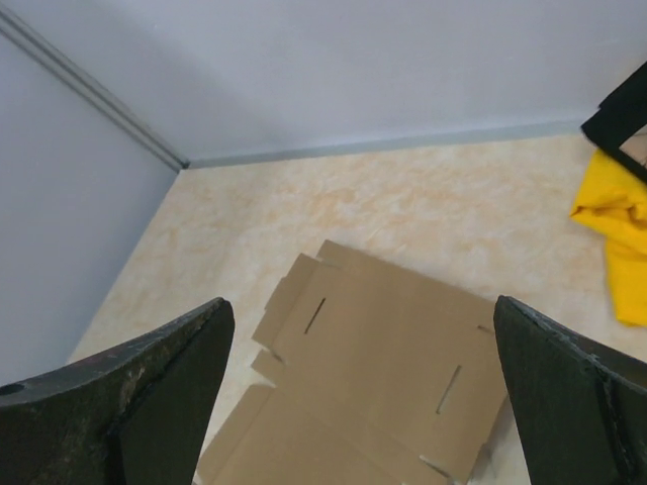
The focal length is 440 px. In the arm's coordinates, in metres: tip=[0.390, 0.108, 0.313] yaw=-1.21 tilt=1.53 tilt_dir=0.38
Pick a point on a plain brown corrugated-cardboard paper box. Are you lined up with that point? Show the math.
Plain brown corrugated-cardboard paper box: at (373, 414)
Going straight down, the gripper lands at: (524, 466)
Error right in the image ≈ -0.140 m
Error up in the image ≈ 0.060 m
Image right, in the arm's axes = (cos(yaw), sin(yaw)) = (cos(-1.21), sin(-1.21)) = (0.353, -0.936)
Image up, in the arm's axes = (-sin(yaw), cos(yaw)) = (0.936, 0.353)
Move = error right × image right + error up × image up = -0.140 × (0.353, -0.936) + 0.060 × (0.936, 0.353) = (0.007, 0.152) m
Target = tip + move = (0.390, 0.108) + (0.007, 0.152) = (0.397, 0.260) m
Distance to move = √(0.007² + 0.152²) = 0.152 m
Lined up (within 0.02 m)? 0.152 ≥ 0.02, so no
